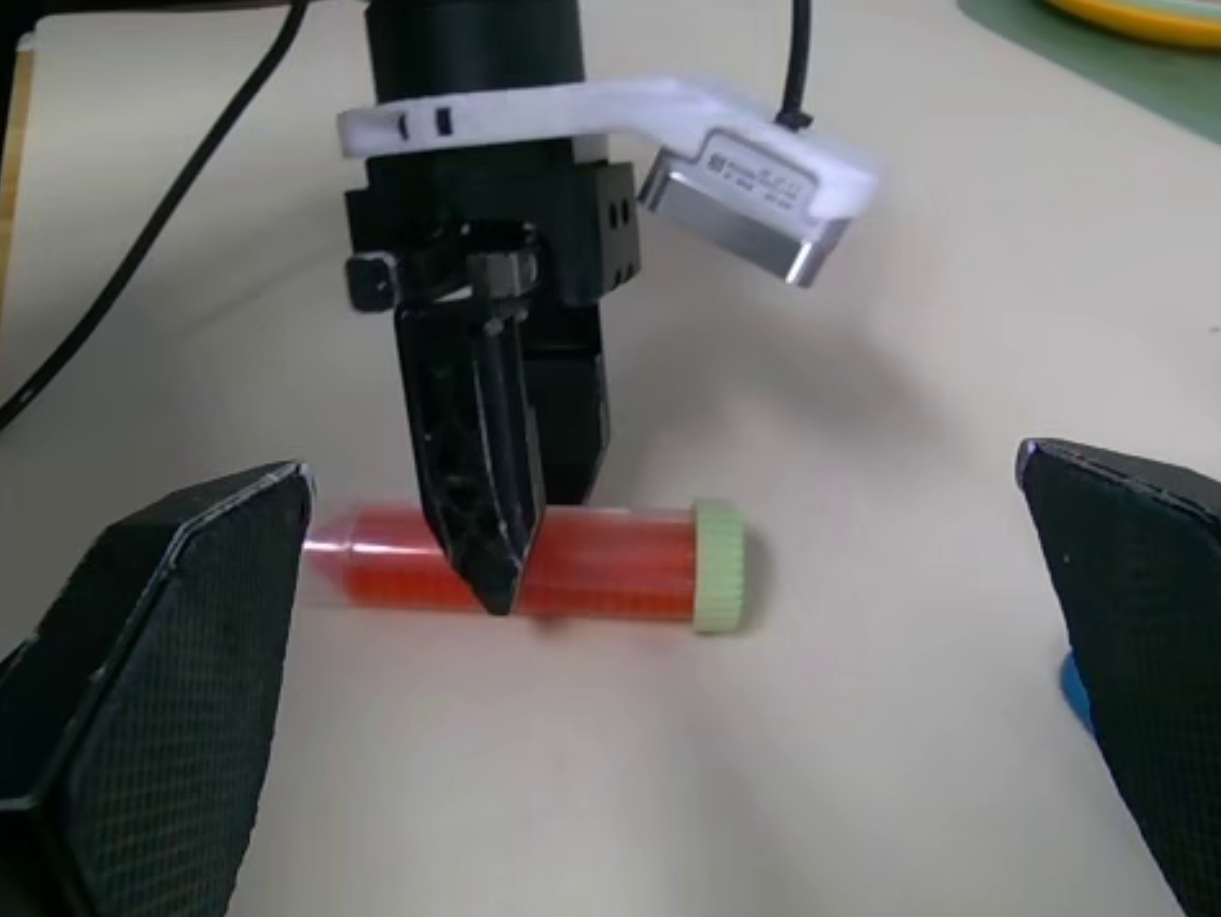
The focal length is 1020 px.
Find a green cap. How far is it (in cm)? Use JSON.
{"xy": [719, 526], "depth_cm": 25.1}
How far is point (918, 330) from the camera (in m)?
0.371
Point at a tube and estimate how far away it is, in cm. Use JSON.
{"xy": [604, 562], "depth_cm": 24.9}
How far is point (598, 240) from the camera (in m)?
0.212
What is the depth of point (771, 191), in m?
0.195
